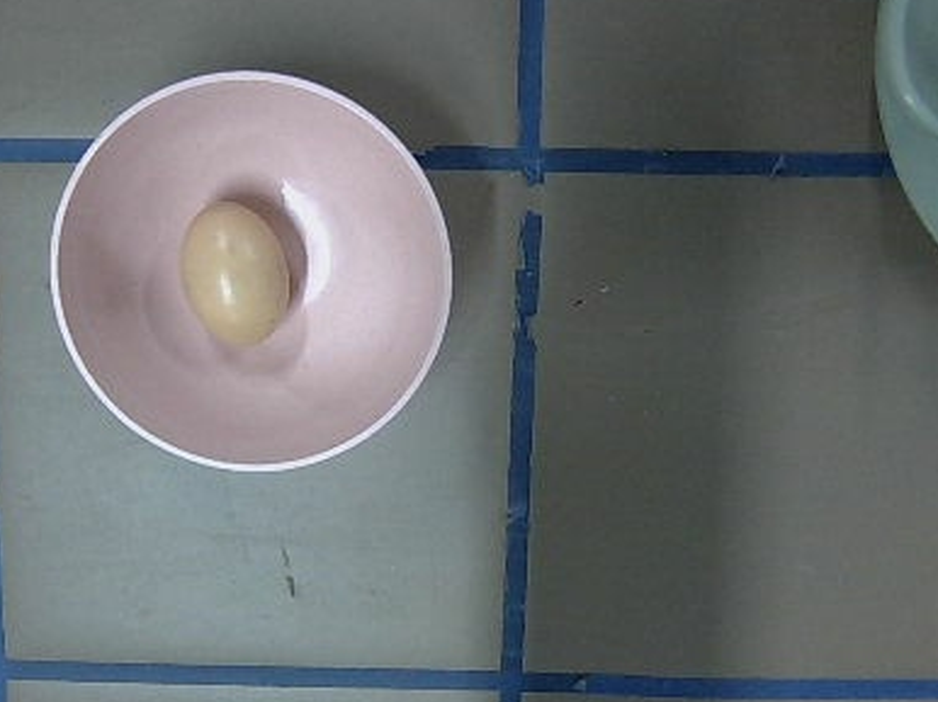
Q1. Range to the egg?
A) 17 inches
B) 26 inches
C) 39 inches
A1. A

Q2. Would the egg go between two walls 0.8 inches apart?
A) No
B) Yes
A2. A

